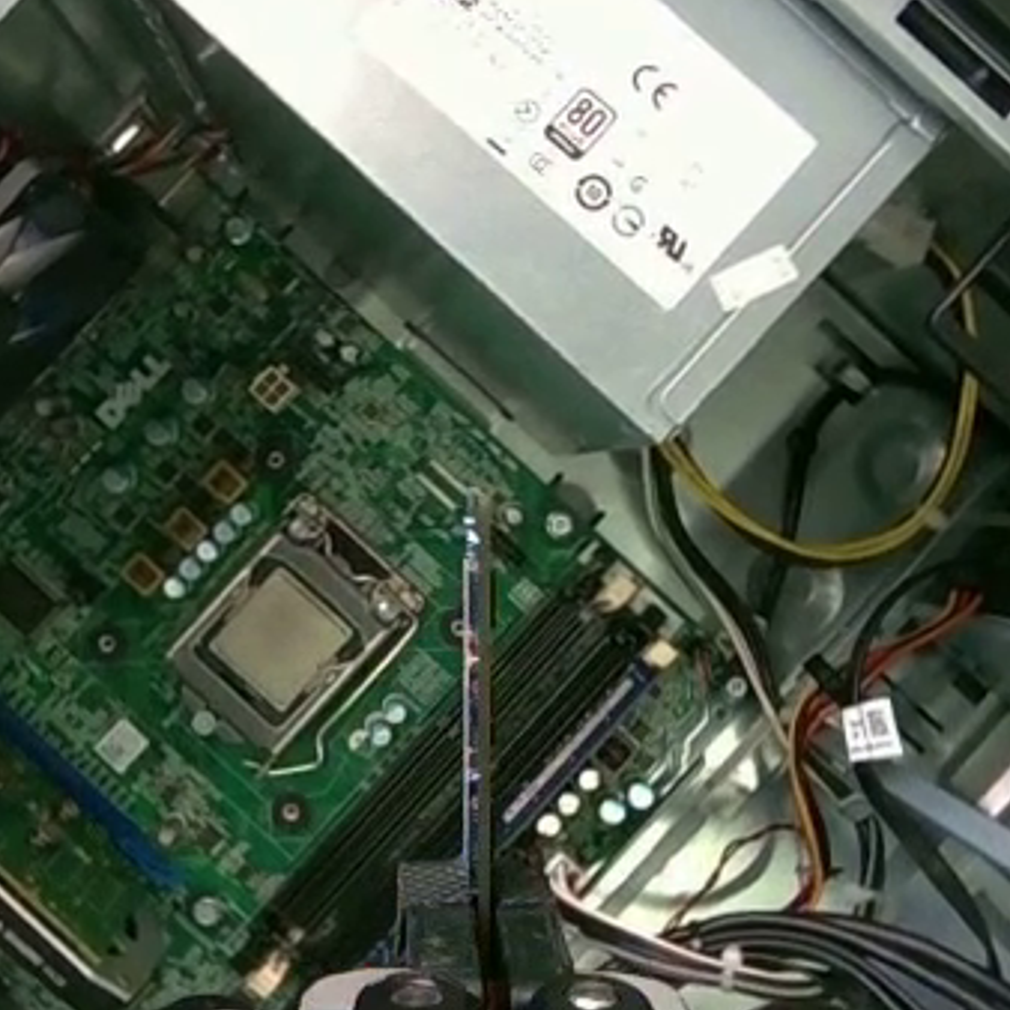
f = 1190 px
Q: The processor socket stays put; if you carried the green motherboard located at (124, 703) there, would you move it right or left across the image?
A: right
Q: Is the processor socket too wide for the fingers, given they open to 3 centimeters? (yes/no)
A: Yes.
